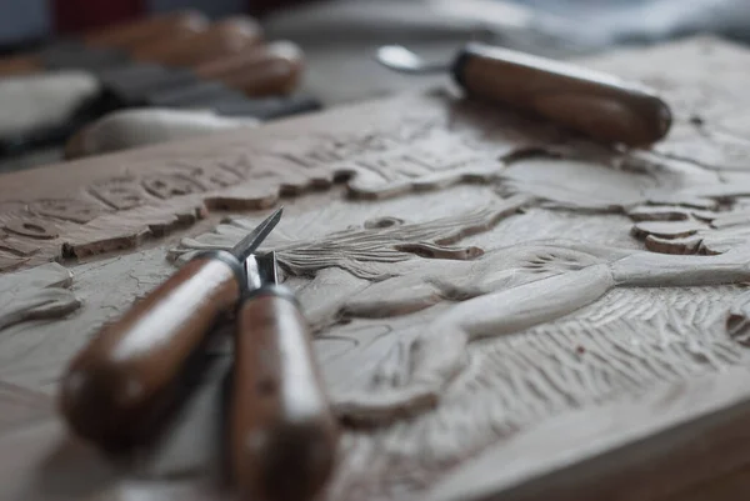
straight-line distance the pointed steel tip near column 256, row 235 to the shiny steel blade near column 406, row 60: 291 millimeters
the shiny steel blade near column 406, row 60 z distance from camera: 791 millimeters
the pointed steel tip distance from lens: 524 millimeters
